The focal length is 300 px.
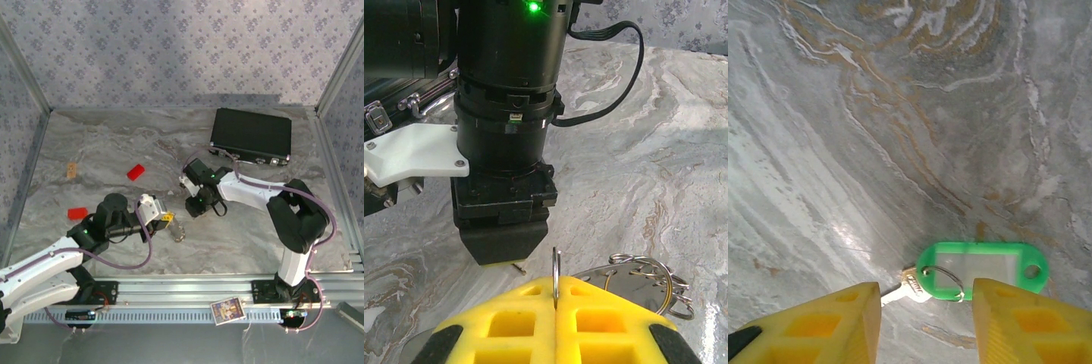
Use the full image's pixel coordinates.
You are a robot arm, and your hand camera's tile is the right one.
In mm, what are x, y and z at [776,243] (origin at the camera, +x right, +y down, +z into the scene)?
(-54, 25, 122)

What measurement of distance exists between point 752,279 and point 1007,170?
4.44 inches

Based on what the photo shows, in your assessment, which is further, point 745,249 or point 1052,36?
point 745,249

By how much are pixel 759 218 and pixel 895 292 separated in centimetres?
6.3

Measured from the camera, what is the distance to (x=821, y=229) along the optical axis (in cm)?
11.8

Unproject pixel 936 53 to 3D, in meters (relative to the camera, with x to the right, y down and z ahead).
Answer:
(0.009, -0.044, 0.100)

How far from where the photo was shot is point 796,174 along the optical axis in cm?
11.5

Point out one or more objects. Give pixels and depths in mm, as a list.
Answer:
- keys (912, 290): 117 mm
- green plastic tag (984, 267): 111 mm

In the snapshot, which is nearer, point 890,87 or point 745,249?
point 890,87

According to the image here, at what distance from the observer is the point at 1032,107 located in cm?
9.9

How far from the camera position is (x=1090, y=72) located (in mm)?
94

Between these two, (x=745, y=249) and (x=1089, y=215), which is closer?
(x=1089, y=215)

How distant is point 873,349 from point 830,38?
0.330 ft

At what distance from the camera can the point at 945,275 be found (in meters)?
0.114

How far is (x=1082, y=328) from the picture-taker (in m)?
0.060

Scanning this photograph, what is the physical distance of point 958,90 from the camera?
101mm

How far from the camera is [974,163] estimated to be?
0.344 feet

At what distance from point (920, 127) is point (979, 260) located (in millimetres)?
54
